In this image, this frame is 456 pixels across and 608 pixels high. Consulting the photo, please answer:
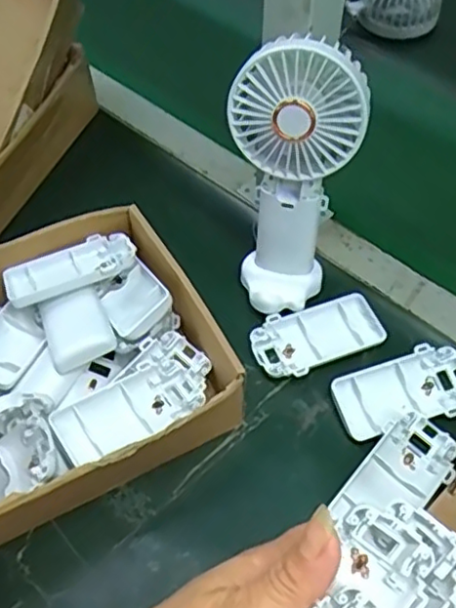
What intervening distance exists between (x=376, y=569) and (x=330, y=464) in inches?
5.92

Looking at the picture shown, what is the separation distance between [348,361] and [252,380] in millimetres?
72

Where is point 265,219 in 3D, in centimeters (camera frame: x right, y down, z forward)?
(2.7, -6.2, 47.4)

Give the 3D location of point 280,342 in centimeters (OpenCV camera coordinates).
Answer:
(3.9, 2.9, 48.3)

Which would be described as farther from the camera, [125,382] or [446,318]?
[446,318]

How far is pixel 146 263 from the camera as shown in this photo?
47.6cm

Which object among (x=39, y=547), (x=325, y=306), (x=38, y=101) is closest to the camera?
(x=39, y=547)

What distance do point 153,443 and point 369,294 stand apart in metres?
0.219

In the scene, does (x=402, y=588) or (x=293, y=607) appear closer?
(x=293, y=607)

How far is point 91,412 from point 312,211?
209 millimetres

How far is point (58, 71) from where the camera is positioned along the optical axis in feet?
1.858

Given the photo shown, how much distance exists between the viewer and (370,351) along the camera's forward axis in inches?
18.75

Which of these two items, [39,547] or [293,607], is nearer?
[293,607]

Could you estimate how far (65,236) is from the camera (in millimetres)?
478

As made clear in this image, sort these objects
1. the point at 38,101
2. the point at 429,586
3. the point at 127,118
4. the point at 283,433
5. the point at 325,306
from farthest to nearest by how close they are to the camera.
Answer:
the point at 127,118, the point at 38,101, the point at 325,306, the point at 283,433, the point at 429,586

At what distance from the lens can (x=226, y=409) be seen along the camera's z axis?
16.27 inches

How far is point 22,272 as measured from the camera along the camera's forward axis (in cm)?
47.2

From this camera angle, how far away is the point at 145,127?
62.3 cm

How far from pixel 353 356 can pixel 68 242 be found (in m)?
0.229

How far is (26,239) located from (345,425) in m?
0.263

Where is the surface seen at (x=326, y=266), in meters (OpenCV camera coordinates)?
(0.078, -0.029, 0.515)

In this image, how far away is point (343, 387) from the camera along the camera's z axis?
44.9 centimetres

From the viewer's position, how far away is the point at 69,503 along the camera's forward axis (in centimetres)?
40.2
